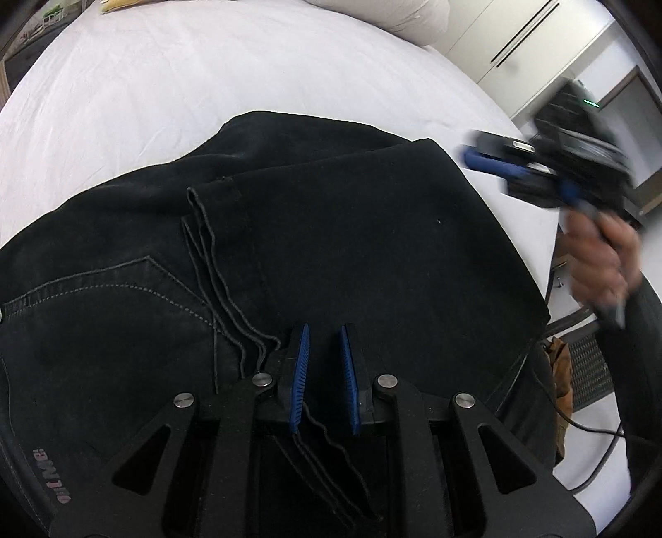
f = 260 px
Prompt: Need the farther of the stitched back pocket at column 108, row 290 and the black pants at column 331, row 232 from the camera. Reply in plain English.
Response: Farther: the black pants

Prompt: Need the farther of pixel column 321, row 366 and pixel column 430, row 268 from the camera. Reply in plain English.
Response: Farther: pixel column 430, row 268

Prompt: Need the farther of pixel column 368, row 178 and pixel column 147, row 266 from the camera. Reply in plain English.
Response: Farther: pixel column 368, row 178

